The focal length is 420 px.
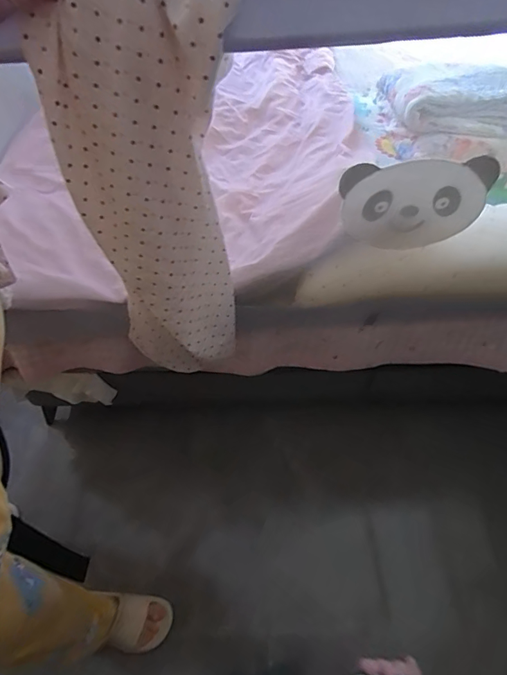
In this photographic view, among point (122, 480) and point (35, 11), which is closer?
point (35, 11)

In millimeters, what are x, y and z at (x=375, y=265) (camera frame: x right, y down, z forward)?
(214, -127, 734)

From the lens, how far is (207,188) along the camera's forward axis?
1.857 feet

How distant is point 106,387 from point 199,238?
681mm

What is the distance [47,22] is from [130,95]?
105mm

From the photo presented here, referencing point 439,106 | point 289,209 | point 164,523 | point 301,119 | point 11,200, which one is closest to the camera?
point 289,209

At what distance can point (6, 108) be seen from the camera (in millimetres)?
1267

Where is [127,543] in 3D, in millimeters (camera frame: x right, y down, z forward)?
(-393, 639, 1349)

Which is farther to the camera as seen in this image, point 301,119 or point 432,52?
point 432,52

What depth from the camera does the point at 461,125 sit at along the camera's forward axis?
1.078 meters

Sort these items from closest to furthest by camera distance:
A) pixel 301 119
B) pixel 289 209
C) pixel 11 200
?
pixel 289 209
pixel 11 200
pixel 301 119

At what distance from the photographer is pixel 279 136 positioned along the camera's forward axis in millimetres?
1153

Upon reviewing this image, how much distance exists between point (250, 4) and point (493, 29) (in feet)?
0.881

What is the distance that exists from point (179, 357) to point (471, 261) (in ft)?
1.906

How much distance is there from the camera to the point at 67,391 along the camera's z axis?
1.136m

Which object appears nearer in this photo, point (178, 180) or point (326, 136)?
point (178, 180)

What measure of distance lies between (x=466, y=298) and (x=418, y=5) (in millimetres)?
542

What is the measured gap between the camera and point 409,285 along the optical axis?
0.791m

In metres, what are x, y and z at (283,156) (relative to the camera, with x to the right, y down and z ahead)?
(0.080, -0.483, 1.088)

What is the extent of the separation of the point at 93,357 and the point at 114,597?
1.979 ft

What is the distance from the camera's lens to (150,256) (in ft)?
1.978

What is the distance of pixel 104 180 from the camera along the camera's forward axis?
54.2 centimetres

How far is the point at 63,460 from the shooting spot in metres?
1.404
